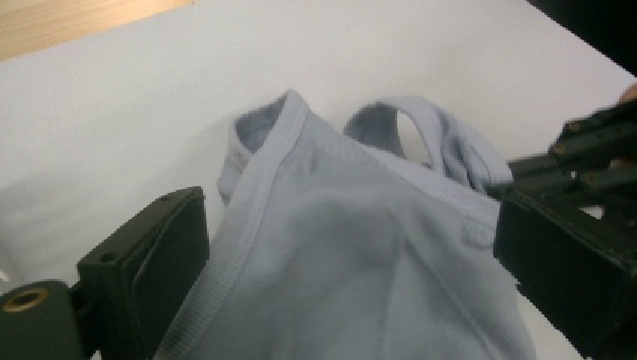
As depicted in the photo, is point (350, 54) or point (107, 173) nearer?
point (107, 173)

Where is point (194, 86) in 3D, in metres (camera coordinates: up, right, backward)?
(0.079, -0.104, -0.273)

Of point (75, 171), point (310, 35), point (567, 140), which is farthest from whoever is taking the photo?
point (310, 35)

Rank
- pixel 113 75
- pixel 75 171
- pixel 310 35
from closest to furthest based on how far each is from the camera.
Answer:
pixel 75 171
pixel 113 75
pixel 310 35

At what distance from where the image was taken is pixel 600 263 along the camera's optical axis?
6.1 cm

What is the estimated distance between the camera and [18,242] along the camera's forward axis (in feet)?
0.641

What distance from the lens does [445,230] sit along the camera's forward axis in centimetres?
18.8

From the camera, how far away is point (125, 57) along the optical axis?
0.272 metres

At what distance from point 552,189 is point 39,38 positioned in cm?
40.7

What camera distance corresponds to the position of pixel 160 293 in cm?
7.0

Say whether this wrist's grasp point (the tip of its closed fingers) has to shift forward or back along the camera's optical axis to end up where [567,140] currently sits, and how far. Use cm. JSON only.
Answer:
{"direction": "forward", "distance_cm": 7.3}

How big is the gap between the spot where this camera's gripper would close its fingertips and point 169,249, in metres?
0.059

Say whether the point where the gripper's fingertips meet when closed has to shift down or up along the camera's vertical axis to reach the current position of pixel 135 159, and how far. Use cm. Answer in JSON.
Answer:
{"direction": "up", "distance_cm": 2.2}

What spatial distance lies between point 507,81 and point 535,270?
359 millimetres

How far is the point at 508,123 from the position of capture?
13.28 inches

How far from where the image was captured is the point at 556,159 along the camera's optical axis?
0.179 meters

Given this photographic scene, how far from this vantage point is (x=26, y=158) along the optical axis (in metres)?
0.219

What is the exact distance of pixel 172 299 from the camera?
0.246 ft

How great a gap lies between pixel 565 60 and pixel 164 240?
0.517 m

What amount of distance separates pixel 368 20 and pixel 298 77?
12.8 cm

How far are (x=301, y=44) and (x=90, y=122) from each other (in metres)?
0.196

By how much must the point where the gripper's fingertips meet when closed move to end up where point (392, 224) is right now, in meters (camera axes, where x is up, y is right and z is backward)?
(-0.019, 0.035, -0.084)

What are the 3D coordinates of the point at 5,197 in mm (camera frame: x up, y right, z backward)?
(-11, -198, -205)

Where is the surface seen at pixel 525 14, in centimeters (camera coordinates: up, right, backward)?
(22.8, 28.3, -44.4)

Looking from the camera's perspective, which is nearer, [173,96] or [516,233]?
[516,233]

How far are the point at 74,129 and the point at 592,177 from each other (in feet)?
1.065

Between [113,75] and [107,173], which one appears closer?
[107,173]
